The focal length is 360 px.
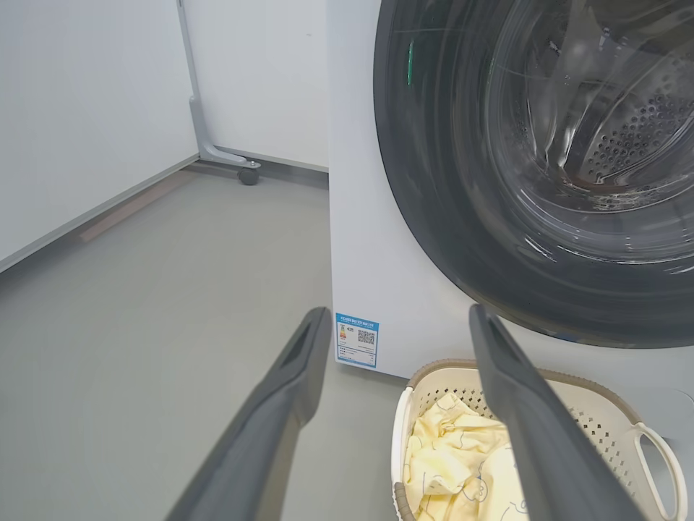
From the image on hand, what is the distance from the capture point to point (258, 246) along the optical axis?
0.827 metres

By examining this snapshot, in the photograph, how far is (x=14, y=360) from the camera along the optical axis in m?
0.580

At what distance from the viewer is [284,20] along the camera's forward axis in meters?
0.814

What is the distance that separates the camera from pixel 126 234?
2.799 feet

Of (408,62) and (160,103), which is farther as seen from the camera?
(160,103)

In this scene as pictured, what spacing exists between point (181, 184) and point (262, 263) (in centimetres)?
44.9

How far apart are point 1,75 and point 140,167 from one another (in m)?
0.346

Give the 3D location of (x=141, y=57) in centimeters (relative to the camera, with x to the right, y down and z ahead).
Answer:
(-47.2, -46.8, 85.2)

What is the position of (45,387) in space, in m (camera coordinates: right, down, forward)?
(-0.426, 0.180, 0.548)

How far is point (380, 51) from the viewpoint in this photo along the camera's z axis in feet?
0.834

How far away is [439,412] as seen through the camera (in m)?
0.411

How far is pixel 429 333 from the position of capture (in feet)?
1.466

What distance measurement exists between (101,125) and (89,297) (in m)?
0.389

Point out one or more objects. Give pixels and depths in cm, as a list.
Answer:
- washing machine door [437, 239]: 34.3 cm

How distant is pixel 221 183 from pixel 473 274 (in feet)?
2.928

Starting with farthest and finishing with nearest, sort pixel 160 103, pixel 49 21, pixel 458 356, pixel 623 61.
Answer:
pixel 160 103 > pixel 49 21 > pixel 458 356 > pixel 623 61

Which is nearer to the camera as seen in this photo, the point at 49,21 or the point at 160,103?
the point at 49,21

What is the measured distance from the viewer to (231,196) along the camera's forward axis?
1.005 metres
